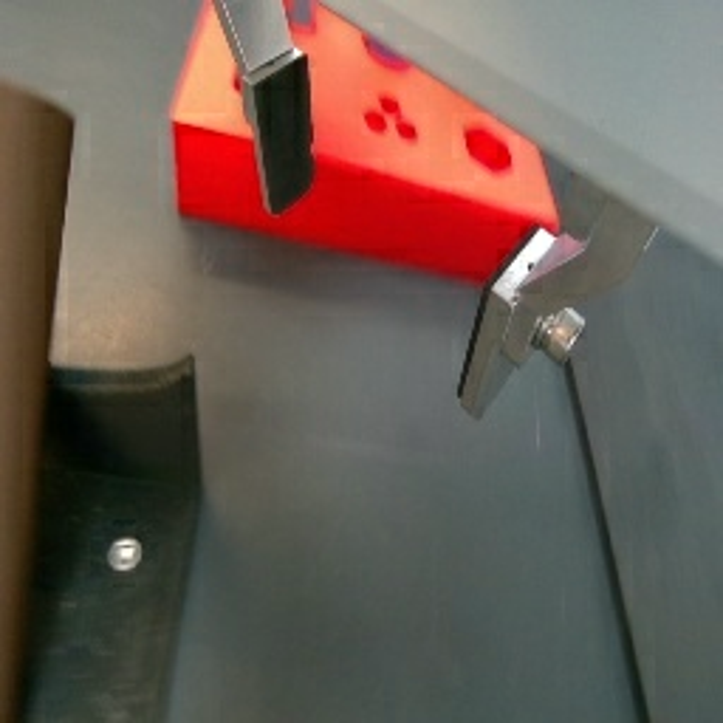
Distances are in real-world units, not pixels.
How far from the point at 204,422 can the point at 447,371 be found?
13.9 centimetres

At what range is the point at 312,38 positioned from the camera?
11.61 inches

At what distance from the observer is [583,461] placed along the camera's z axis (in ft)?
0.843

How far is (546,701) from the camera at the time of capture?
194 mm

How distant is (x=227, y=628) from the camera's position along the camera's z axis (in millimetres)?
177

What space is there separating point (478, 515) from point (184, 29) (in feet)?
1.156

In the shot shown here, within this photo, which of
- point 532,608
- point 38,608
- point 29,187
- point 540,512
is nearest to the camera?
point 29,187

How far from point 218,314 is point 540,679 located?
0.682 feet

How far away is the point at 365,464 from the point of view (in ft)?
0.733

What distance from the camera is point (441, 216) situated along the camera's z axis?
0.875 feet

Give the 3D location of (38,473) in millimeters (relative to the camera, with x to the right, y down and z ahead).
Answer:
(-98, 26, 135)

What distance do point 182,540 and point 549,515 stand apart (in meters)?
0.185

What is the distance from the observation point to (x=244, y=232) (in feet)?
0.892

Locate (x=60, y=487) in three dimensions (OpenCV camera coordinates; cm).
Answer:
(-11.9, 3.8, 17.7)

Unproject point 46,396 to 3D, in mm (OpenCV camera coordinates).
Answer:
(-96, 8, 136)

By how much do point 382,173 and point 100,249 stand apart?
16.0cm

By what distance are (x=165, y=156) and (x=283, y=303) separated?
115mm

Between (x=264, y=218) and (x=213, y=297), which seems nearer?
(x=213, y=297)

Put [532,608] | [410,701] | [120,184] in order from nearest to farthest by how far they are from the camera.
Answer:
[410,701] → [532,608] → [120,184]

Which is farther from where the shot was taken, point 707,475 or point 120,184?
point 120,184

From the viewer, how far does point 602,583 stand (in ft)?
0.740

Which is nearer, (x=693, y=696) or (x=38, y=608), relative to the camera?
(x=38, y=608)

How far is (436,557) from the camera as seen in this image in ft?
0.691
